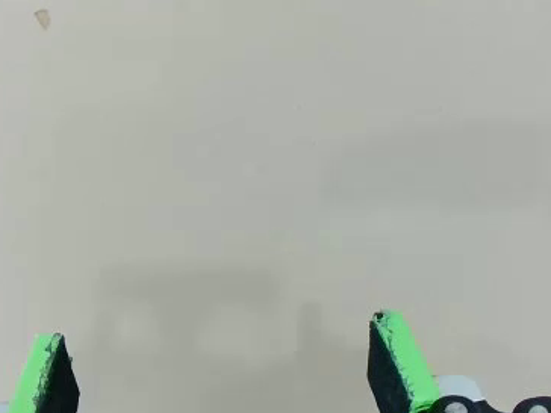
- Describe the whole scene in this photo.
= The view looks at a plain, pale grey surface with faint, soft shadows on it. Two bright green gripper fingers with dark inner faces reach in from the bottom edge, one at the left and one right of centre. Apart from a small brownish mark or chip near the top left corner, the surface looks empty.
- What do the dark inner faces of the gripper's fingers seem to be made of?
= They look like a dark, rubbery or foam-like padding, though the exact material isn't clear.
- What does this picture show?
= It shows the two green and black fingers of a gripper in front of a nearly bare, pale grey surface.
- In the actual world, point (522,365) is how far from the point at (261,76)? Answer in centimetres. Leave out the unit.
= 18.7
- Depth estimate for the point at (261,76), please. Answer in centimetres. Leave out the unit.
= 25.6
